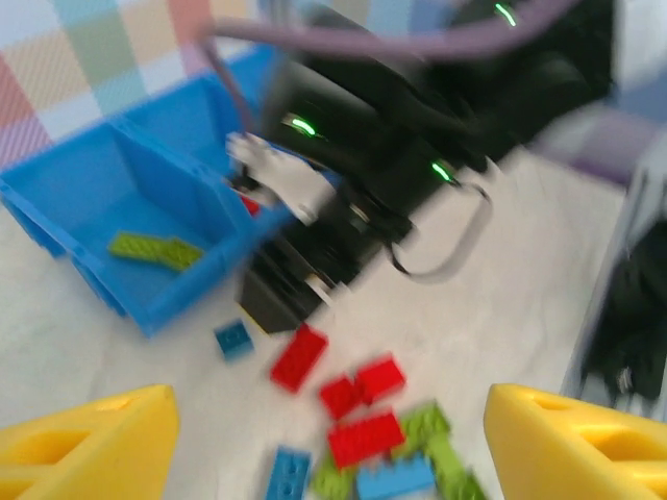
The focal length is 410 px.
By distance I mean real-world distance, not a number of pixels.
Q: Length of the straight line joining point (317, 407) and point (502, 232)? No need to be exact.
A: 14 inches.
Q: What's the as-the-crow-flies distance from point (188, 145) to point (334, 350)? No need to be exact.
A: 15 inches.
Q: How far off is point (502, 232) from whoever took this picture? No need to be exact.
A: 22 inches.
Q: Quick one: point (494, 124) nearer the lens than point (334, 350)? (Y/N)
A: Y.
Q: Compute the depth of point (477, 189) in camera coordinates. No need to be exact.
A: 23 inches.
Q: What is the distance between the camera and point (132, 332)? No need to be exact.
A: 17 inches.
